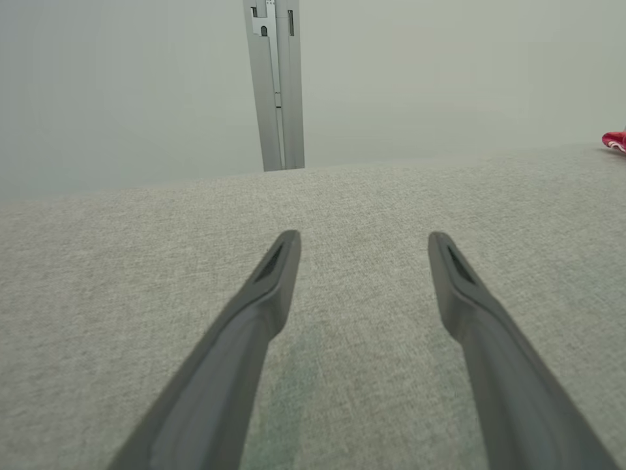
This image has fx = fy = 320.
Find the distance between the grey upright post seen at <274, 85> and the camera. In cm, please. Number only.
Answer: 53.5
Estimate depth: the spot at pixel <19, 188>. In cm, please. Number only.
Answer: 53.2
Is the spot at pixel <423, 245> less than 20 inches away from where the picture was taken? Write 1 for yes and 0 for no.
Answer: 1
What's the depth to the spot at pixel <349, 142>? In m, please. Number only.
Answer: 0.618
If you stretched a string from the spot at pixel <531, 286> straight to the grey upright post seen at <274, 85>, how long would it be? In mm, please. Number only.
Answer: 513
